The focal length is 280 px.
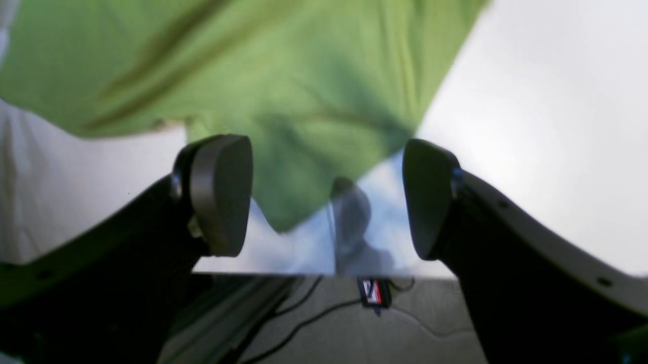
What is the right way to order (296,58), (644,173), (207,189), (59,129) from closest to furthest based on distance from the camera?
(207,189) → (644,173) → (296,58) → (59,129)

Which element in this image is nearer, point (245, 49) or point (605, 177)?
point (605, 177)

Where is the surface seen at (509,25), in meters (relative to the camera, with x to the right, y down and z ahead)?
(0.105, -0.089, 0.156)

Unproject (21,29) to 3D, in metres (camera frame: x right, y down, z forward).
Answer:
(-0.372, -0.188, 0.331)

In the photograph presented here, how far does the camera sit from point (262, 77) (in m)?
0.218

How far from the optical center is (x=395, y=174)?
0.194 metres

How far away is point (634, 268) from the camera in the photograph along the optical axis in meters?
0.154

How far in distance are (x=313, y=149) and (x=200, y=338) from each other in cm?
26.9

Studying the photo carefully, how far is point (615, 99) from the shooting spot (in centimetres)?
14.5

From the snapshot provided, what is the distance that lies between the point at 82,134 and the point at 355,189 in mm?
324

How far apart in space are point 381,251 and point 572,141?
0.437ft

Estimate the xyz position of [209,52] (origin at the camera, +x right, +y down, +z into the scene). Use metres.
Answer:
(-0.097, -0.109, 0.233)

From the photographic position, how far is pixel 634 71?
140 mm

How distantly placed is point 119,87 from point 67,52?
9.4 centimetres

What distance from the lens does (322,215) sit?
0.220m

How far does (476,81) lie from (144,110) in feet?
0.950

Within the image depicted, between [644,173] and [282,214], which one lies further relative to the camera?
[282,214]

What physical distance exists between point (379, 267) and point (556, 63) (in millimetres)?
167

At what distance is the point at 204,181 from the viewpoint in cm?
7.5

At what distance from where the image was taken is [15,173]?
385 mm

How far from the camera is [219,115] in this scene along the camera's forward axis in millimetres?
239

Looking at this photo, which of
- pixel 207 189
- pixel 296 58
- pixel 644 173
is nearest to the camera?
pixel 207 189

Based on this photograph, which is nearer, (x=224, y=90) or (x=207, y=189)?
(x=207, y=189)
